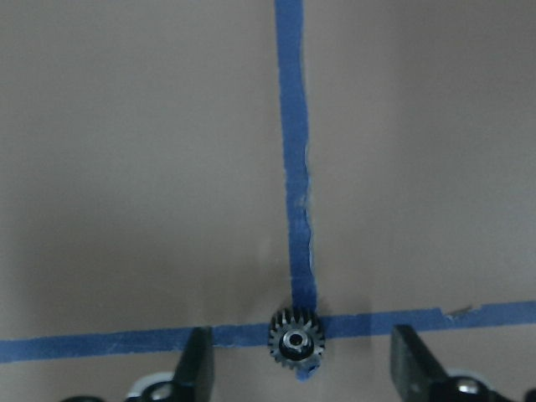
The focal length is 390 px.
[request] need width of the small dark toothed bearing gear
In millimeters, please.
[reply] roughly 22 mm
[request] How far back from the lens is the small dark toothed bearing gear, in millimeters?
[reply] roughly 152 mm
